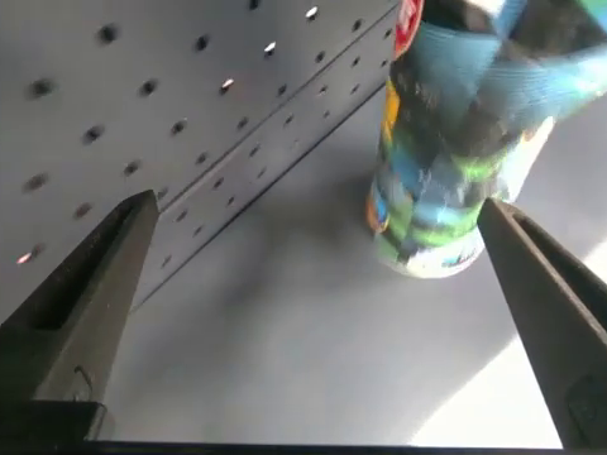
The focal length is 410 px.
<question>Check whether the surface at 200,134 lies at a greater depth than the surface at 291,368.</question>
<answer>no</answer>
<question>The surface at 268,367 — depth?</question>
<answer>about 22.4 cm</answer>
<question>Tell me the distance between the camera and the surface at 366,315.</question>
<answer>about 23.0 cm</answer>
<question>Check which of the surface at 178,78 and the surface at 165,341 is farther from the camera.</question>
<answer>the surface at 165,341</answer>
